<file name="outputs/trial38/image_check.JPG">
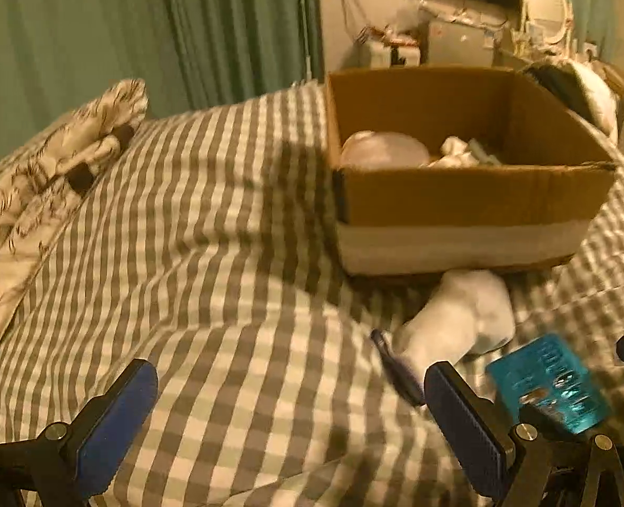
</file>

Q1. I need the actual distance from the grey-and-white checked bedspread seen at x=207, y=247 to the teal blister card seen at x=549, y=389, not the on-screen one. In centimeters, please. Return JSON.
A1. {"value_cm": 28.1}

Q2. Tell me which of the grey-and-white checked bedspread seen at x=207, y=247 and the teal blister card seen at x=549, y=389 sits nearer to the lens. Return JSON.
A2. {"value": "teal blister card"}

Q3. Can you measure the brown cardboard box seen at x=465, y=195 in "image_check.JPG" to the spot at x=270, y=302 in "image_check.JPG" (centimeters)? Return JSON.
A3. {"value_cm": 14.0}

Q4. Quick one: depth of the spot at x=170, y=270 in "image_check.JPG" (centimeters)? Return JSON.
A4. {"value_cm": 24.3}

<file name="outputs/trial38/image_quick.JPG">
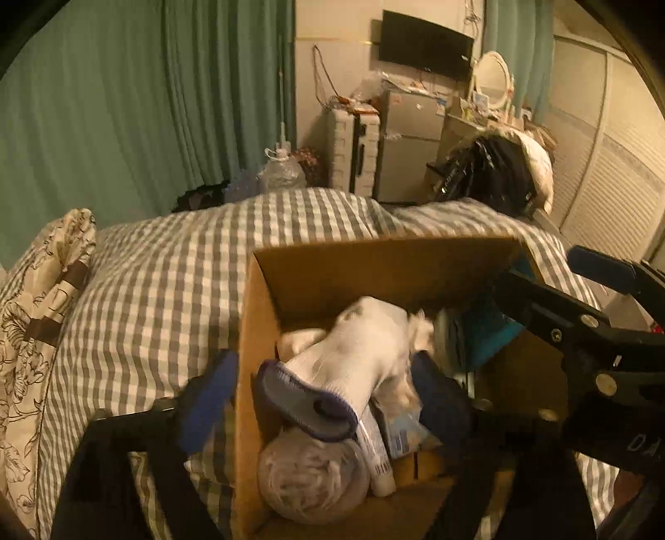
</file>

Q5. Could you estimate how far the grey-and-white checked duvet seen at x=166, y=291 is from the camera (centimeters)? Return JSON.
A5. {"value_cm": 21.6}

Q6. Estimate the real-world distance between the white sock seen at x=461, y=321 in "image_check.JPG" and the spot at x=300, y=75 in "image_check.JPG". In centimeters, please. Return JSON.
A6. {"value_cm": 208.9}

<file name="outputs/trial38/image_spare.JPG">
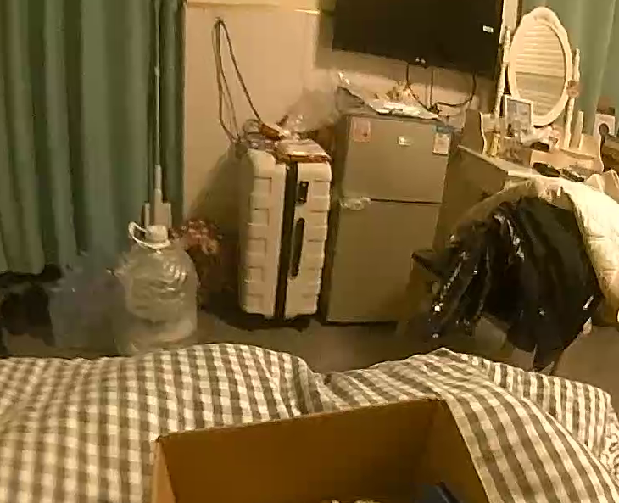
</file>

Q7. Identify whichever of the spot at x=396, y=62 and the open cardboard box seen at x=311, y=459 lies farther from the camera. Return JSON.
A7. {"value": "spot at x=396, y=62"}

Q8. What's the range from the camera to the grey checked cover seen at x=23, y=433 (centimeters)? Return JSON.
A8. {"value_cm": 37.1}

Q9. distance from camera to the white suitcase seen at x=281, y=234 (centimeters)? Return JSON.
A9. {"value_cm": 177.8}

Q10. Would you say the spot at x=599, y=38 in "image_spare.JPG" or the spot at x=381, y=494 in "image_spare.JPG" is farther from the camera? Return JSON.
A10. {"value": "spot at x=599, y=38 in \"image_spare.JPG\""}

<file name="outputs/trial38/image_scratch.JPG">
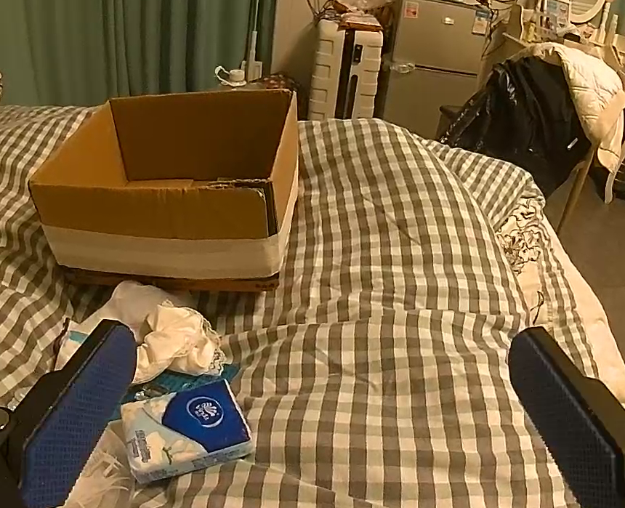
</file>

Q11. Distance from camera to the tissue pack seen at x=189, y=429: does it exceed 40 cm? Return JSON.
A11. {"value": false}

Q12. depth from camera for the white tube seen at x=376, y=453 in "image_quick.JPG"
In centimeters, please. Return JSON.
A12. {"value_cm": 16.9}

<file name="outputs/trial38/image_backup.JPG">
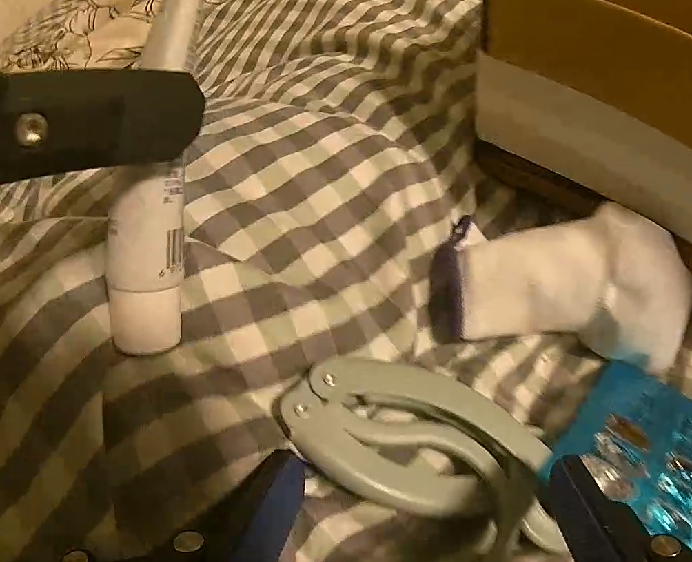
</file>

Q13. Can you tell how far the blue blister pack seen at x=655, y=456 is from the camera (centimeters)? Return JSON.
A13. {"value_cm": 11.3}

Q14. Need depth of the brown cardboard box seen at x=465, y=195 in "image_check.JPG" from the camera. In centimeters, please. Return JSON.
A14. {"value_cm": 17.4}

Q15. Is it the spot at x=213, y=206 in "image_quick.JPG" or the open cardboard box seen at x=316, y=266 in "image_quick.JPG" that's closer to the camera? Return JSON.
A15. {"value": "open cardboard box seen at x=316, y=266 in \"image_quick.JPG\""}

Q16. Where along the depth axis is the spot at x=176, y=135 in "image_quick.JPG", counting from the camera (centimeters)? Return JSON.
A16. {"value_cm": 145.5}

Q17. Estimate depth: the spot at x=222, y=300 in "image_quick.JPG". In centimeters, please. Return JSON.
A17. {"value_cm": 23.4}

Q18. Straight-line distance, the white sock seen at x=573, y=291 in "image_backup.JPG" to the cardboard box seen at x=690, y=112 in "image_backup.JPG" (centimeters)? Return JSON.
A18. {"value_cm": 8.9}

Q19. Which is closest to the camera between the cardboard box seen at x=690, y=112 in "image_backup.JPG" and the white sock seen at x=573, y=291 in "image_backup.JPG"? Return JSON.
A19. {"value": "cardboard box"}

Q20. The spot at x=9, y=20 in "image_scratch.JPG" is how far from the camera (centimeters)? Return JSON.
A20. {"value_cm": 116.0}

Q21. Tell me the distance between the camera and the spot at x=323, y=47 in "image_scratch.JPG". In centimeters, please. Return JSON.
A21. {"value_cm": 166.1}

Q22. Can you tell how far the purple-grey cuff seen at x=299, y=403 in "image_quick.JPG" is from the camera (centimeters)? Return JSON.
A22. {"value_cm": 11.8}

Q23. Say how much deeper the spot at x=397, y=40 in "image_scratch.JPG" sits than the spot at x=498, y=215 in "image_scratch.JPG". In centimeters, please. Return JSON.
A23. {"value_cm": 109.6}

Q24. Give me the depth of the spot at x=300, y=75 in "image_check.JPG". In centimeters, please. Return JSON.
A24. {"value_cm": 189.3}

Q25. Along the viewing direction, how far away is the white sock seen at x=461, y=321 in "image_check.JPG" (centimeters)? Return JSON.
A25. {"value_cm": 19.9}

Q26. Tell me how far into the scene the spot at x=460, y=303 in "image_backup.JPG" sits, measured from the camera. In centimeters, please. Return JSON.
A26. {"value_cm": 15.9}

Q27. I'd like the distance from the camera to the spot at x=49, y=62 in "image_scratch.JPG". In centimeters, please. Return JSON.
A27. {"value_cm": 154.2}

